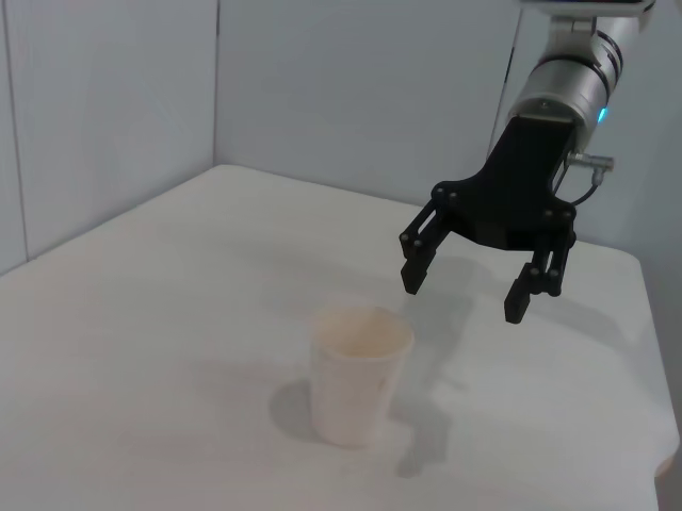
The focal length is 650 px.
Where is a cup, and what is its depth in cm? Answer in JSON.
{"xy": [361, 373], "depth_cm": 41.3}
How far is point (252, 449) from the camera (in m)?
0.440
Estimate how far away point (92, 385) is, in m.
0.477
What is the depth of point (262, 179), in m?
0.941
